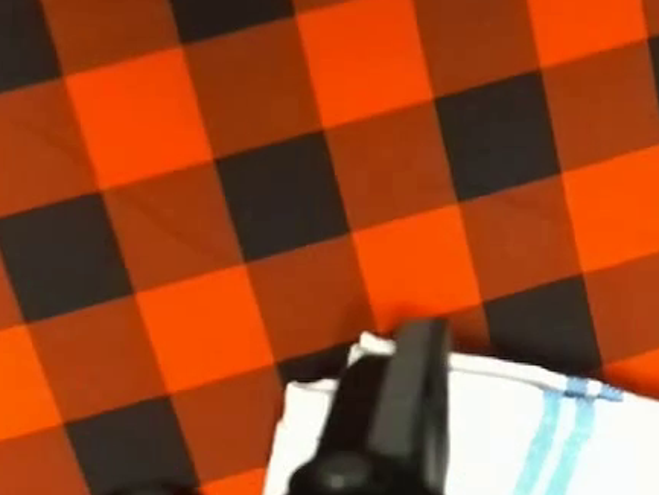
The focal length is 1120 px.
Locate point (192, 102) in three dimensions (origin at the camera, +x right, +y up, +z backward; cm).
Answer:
(-4.7, 5.1, -40.9)

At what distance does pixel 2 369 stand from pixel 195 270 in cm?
8.0

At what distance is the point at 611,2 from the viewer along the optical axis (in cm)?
39.3

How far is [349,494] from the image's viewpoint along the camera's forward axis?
11.3 cm

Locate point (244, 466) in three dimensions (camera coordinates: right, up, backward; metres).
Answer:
(-0.032, -0.085, -0.450)

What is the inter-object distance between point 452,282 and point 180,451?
12.3 centimetres

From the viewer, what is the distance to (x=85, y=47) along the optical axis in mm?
406

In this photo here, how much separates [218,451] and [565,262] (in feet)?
0.500

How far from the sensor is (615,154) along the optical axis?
409 millimetres

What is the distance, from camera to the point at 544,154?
1.345 ft

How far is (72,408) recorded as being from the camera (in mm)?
444

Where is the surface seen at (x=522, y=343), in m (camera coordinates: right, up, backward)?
(0.075, -0.038, -0.432)

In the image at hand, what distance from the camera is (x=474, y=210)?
16.42 inches

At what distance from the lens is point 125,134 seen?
0.414 meters

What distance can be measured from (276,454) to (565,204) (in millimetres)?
147

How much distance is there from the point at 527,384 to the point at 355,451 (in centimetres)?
31.9

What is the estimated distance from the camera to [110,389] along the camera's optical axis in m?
0.441

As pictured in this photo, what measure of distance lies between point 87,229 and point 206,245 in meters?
0.041
